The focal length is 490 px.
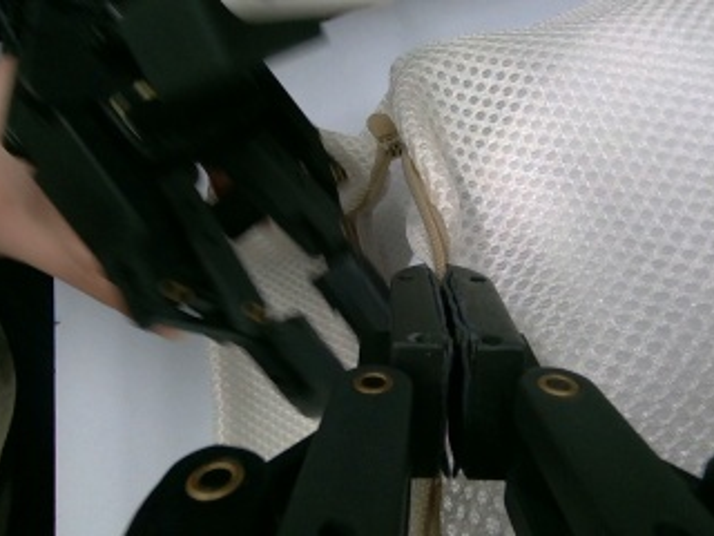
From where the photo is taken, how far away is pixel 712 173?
0.531 feet

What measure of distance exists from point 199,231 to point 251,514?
0.326ft

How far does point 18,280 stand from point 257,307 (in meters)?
0.34

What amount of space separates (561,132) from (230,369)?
0.550ft

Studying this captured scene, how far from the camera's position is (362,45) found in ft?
0.99

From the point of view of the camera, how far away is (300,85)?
0.974 ft

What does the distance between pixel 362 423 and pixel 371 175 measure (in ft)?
0.46

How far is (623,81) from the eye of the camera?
16.4cm

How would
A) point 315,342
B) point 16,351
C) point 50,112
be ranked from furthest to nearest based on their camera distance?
1. point 16,351
2. point 315,342
3. point 50,112

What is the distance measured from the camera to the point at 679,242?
161 millimetres

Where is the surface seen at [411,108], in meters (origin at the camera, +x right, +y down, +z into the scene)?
(0.020, -0.057, 0.172)

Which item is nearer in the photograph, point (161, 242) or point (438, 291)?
point (438, 291)

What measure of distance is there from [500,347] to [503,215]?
4.05 inches

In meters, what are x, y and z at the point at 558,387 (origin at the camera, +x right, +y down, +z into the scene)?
(0.030, 0.018, 0.070)

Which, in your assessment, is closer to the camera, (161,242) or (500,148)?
(161,242)

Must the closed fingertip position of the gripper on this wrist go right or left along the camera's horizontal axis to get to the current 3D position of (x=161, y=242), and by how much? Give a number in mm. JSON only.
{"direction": "left", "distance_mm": 67}

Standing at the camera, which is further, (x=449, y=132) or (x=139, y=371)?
(x=139, y=371)

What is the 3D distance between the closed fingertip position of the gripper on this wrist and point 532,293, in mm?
73

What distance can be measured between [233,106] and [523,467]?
13.2 cm

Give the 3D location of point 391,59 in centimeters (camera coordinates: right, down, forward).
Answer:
(2.1, -12.6, 29.2)

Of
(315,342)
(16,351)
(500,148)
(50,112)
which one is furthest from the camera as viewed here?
(16,351)

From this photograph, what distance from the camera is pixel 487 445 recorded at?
77 mm

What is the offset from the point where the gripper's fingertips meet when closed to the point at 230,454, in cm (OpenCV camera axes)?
(-3.1, 1.4, -5.1)

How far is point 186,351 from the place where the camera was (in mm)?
238

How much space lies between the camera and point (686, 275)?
161mm

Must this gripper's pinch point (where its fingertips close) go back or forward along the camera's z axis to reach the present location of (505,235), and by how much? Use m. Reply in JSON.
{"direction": "forward", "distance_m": 0.057}

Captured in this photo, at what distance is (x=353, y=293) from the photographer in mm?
166
